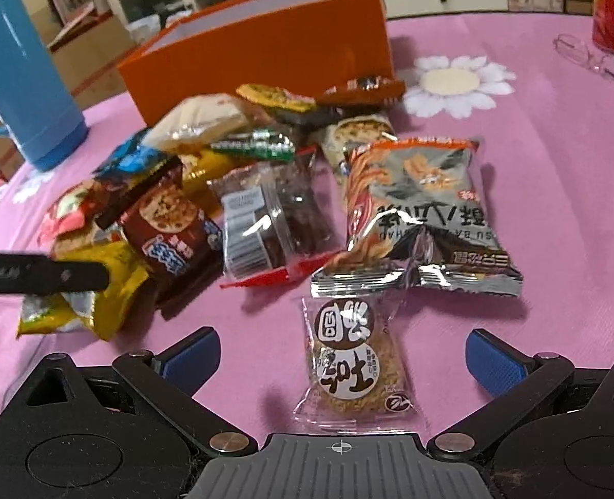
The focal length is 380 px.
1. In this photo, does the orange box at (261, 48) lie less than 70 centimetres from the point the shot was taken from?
yep
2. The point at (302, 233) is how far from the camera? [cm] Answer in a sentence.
It's roughly 21.7 centimetres from the lens.
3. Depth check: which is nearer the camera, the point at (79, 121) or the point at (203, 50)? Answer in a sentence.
The point at (203, 50) is nearer the lens.
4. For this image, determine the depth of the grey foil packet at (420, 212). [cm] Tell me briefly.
Estimated at 16.8 centimetres.
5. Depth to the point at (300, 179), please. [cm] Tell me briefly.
Close to 23.5 centimetres.
